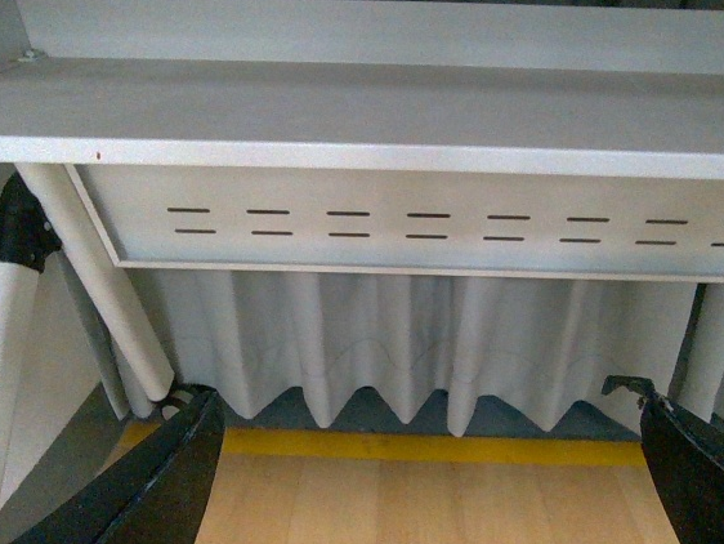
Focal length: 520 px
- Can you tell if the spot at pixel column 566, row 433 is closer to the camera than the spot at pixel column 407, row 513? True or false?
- false
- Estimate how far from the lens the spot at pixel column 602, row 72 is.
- about 56.6 cm
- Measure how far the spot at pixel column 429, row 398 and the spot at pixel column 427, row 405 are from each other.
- about 1.3 cm
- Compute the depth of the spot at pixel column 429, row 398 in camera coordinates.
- about 82.9 cm
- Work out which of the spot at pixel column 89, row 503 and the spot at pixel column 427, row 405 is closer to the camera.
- the spot at pixel column 89, row 503
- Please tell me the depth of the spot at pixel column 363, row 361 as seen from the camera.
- about 79.7 cm
